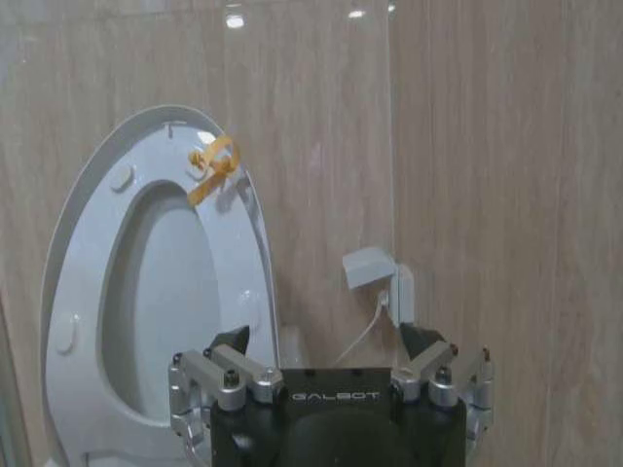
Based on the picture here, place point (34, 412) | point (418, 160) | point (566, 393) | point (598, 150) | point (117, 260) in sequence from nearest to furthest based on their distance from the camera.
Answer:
point (598, 150) < point (566, 393) < point (117, 260) < point (418, 160) < point (34, 412)

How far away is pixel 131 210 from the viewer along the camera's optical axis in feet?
1.752

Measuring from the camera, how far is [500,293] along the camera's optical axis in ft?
1.313

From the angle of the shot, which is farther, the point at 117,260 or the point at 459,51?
the point at 117,260

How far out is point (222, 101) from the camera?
2.611 feet

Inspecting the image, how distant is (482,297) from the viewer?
0.444 metres

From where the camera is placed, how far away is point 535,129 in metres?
0.332

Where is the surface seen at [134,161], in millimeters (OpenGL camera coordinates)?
(-313, 98, -540)

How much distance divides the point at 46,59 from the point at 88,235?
0.491 metres

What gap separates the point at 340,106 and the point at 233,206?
0.412 meters

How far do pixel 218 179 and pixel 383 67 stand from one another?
506 millimetres

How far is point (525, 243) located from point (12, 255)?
3.701 feet

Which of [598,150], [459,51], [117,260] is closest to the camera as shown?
[598,150]

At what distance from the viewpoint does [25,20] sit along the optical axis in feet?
2.487

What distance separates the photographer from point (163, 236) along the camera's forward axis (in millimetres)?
564

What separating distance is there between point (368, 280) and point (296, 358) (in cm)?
20.7

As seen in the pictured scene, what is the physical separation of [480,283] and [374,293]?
1.444 ft

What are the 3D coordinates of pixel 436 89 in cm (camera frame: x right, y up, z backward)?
(21.0, 19.6, -55.8)

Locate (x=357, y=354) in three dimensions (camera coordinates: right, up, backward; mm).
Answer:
(113, -246, -885)

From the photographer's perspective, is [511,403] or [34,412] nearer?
[511,403]

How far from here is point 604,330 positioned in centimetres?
26.5

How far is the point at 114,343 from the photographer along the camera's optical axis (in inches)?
20.91

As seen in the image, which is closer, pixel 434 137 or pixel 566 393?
pixel 566 393
